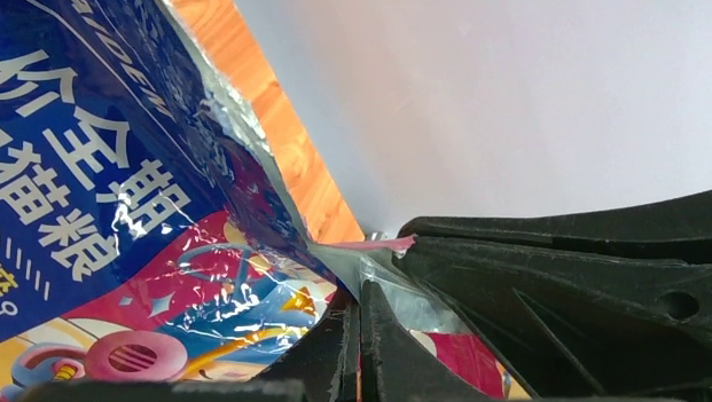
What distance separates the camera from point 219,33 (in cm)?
52.0

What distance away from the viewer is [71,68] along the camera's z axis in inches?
4.72

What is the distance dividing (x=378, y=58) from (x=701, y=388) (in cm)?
51.7

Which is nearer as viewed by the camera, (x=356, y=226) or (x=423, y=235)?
(x=423, y=235)

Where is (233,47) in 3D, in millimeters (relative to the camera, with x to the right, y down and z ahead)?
(-130, -162, 536)

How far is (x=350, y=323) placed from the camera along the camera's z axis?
0.10 meters

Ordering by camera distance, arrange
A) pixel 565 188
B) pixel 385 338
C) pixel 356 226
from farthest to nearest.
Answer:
pixel 356 226
pixel 565 188
pixel 385 338

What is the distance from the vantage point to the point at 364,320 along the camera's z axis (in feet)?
0.35

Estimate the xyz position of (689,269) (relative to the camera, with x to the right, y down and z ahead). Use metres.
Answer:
(0.086, 0.018, 0.125)

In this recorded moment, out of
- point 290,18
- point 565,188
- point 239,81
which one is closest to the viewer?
point 239,81

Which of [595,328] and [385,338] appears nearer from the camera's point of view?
[385,338]

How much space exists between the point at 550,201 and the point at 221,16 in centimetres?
46.1

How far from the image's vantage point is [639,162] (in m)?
0.59

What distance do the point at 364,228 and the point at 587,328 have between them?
0.63m

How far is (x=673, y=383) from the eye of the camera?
0.13 metres

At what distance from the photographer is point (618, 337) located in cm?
14.7

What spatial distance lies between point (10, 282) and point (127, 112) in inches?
2.92

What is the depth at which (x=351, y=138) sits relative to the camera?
2.200 ft

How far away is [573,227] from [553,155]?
509 mm

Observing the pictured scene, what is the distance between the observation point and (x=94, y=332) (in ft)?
0.55

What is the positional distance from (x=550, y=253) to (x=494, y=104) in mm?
484

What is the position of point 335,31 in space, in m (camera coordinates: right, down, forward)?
(-0.024, -0.196, 0.585)

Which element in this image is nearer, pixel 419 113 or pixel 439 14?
pixel 439 14
